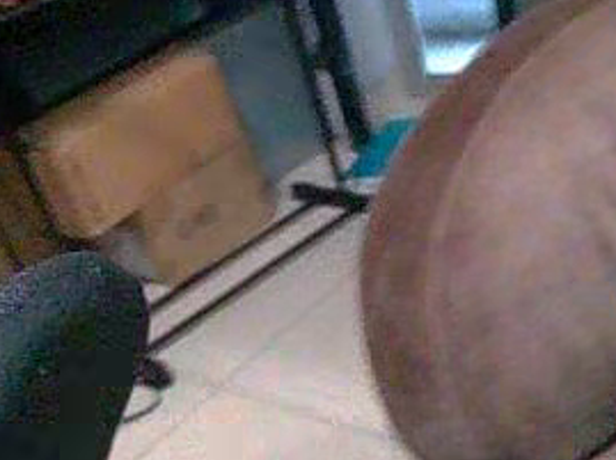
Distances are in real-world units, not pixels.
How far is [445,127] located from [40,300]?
25.87 inches

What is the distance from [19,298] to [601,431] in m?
0.699

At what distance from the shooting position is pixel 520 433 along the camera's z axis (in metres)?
0.690

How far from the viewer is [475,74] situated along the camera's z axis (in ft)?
2.447

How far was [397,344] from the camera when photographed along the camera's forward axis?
0.683 meters

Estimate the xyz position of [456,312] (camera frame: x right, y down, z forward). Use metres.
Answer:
(0.107, 0.059, 0.666)

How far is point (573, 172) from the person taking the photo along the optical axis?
0.692 meters

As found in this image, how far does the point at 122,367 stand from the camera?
0.093m

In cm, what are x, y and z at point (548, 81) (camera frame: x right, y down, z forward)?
(18.5, -11.5, 70.9)

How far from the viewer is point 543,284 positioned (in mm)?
681

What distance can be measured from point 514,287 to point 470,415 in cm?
10.0

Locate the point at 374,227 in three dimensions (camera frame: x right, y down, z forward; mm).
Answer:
(51, -2, 717)

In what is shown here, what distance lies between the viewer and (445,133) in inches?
28.20

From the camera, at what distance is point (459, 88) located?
0.747m

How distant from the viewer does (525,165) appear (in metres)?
0.688
